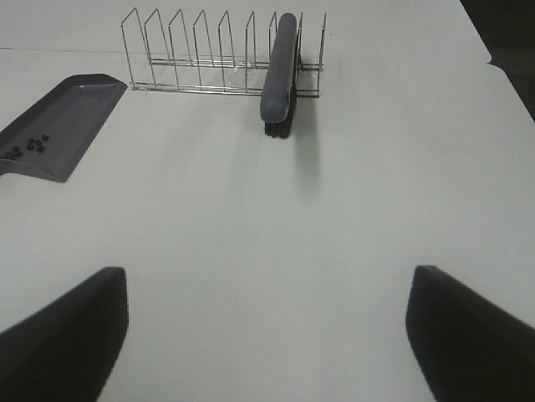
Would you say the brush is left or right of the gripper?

right

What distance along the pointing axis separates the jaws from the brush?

15.8 inches

